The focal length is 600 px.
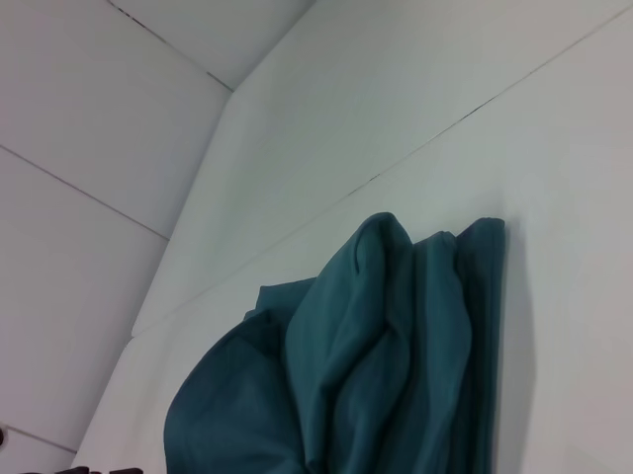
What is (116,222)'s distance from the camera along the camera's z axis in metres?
1.042

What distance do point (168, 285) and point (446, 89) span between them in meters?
0.574

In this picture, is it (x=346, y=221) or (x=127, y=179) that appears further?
(x=127, y=179)

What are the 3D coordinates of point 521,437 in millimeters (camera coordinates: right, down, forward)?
(88, 87, 266)

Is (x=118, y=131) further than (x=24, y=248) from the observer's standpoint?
Yes

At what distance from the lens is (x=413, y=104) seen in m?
0.534

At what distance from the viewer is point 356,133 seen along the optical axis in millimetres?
610

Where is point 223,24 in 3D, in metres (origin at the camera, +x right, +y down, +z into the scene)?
(-0.189, -0.413, 1.152)

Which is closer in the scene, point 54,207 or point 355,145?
point 355,145

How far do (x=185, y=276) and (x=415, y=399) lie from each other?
61.5 centimetres

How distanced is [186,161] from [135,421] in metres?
0.576

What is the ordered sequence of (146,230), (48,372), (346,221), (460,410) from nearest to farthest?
(460,410)
(346,221)
(48,372)
(146,230)

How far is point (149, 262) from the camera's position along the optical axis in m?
1.054

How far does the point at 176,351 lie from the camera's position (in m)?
0.733

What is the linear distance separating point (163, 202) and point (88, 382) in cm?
34.5

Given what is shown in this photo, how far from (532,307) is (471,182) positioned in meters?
0.123

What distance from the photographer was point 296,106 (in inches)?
33.29

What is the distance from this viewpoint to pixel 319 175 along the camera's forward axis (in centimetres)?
63.6

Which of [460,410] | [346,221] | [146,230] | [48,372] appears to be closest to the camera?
[460,410]

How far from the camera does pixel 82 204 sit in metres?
1.016

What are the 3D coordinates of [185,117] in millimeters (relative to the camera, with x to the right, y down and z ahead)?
(-271, -244, 1193)

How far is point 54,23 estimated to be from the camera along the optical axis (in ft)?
3.551

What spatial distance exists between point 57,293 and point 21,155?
0.778 feet
